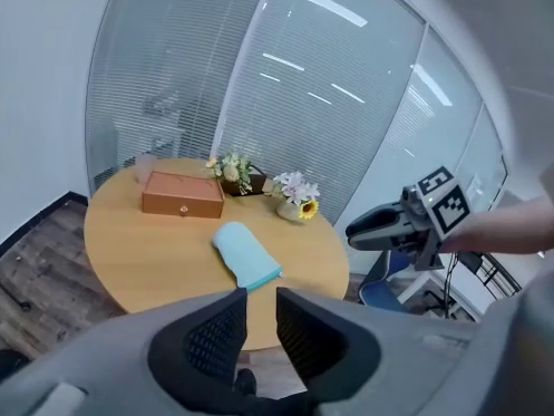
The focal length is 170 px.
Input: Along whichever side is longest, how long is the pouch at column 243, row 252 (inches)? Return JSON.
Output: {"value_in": 7.5}
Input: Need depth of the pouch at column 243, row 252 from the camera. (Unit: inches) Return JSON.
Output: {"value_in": 16.9}
